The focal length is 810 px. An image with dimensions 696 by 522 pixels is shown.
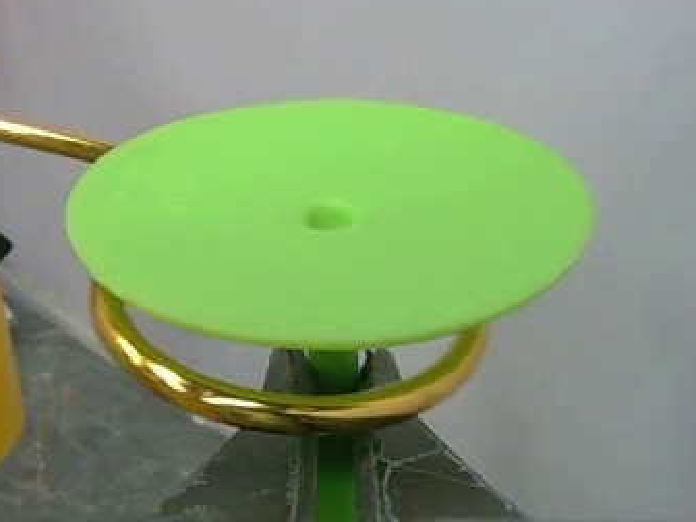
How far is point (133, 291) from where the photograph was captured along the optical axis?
95mm

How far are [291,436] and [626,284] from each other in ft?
0.745

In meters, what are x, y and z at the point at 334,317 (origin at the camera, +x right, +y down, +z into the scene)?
(-0.002, 0.007, 0.093)

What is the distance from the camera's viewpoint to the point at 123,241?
105 millimetres

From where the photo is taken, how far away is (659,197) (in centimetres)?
27.7

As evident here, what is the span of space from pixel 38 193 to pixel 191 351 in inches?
6.18

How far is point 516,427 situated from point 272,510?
29.2 cm

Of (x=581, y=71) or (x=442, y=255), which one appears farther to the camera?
(x=581, y=71)

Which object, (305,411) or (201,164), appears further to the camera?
(201,164)

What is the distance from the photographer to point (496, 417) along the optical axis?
355mm

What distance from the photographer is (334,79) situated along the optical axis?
0.344 meters

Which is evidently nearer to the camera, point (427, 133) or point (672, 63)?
point (427, 133)

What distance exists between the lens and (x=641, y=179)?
10.98 inches

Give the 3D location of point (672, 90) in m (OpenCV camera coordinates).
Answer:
(0.105, -0.055, 0.262)

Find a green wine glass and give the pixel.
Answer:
(328, 218)

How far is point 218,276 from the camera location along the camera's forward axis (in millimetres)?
100

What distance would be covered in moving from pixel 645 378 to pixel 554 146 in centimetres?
9.5

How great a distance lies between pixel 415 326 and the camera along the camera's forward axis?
9.1 centimetres
